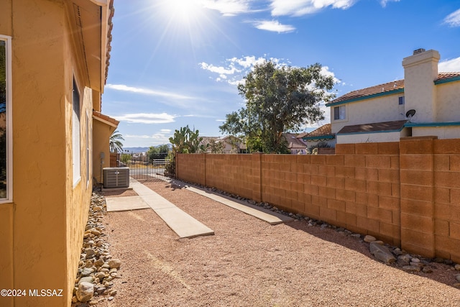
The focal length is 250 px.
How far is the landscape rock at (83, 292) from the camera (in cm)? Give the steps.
Edges: (85, 281), (85, 302)
Actual size ≈ 24.3 cm
Size in the image = 302 − 281 = 21 px
Depth = focal length × actual size ÷ size in the image = 250 × 24.3 ÷ 21 = 289.3 cm
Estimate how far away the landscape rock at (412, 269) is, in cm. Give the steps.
Edges: (401, 268), (420, 269)
Actual size ≈ 26.2 cm
Size in the image = √((420 − 401)² + (269 − 268)²) = 19 px
Depth = focal length × actual size ÷ size in the image = 250 × 26.2 ÷ 19 = 344.7 cm
